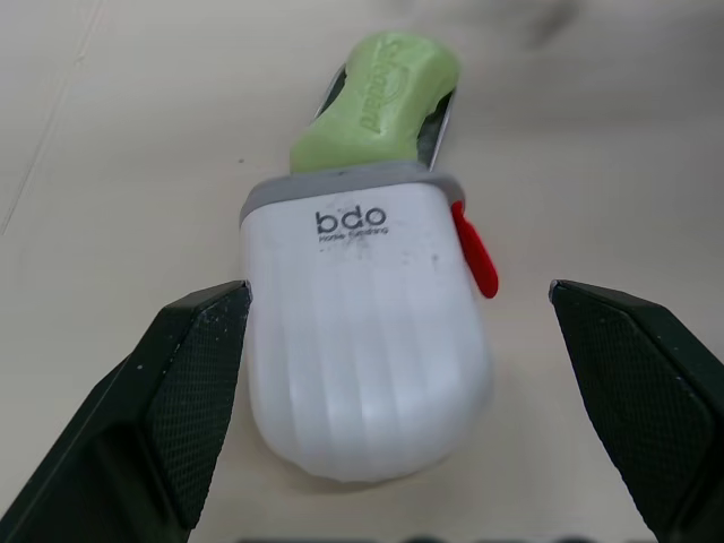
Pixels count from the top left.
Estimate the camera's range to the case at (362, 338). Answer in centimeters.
10.4
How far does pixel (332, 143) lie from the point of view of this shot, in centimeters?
14.6
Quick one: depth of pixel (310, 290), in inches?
4.4
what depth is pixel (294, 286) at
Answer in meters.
0.111
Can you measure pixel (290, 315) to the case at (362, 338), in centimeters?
1.9
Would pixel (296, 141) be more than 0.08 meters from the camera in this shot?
Yes.
